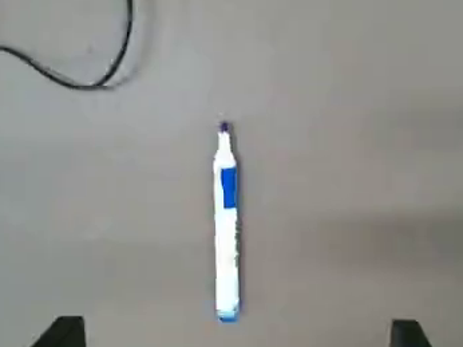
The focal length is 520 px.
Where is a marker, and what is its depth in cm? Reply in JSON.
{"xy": [228, 244], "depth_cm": 35.6}
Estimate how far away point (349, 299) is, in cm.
35.4
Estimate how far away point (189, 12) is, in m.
0.349
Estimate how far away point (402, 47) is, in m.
0.332
